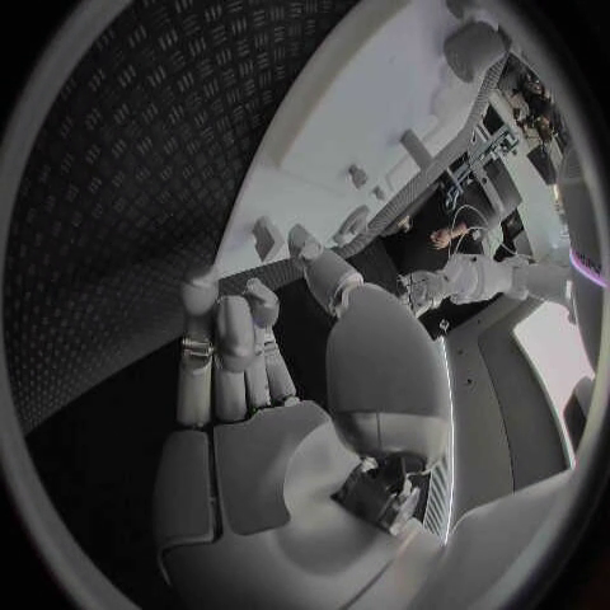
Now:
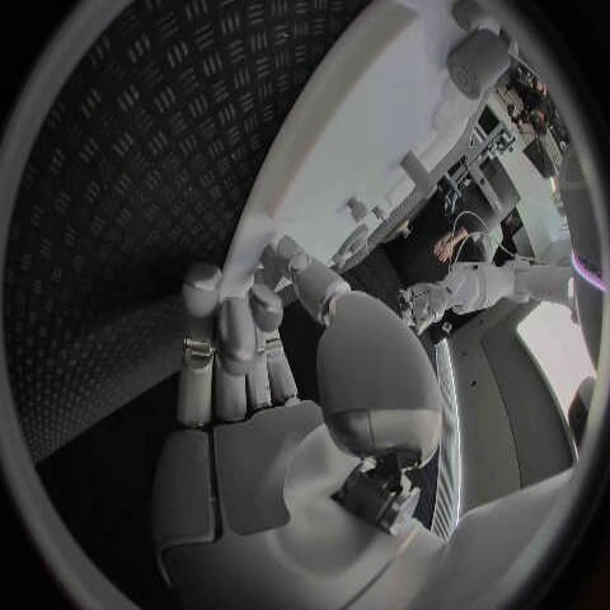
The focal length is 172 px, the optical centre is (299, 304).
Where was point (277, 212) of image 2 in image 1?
[282, 165]
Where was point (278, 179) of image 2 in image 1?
[284, 133]
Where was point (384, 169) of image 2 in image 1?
[384, 142]
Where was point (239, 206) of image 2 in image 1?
[245, 160]
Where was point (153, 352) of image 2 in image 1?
[150, 315]
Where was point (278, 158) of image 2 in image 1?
[285, 113]
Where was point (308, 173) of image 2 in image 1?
[312, 129]
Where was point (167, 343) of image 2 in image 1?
[165, 306]
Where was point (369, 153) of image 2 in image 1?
[369, 120]
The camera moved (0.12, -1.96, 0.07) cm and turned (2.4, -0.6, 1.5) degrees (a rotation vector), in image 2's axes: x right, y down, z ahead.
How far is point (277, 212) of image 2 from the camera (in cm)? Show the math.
In image 1: (282, 165)
Lens distortion: too large to triangulate
Depth ≈ 8.4 cm
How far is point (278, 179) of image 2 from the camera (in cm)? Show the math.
In image 1: (284, 133)
Lens distortion: too large to triangulate
Depth ≈ 7.5 cm
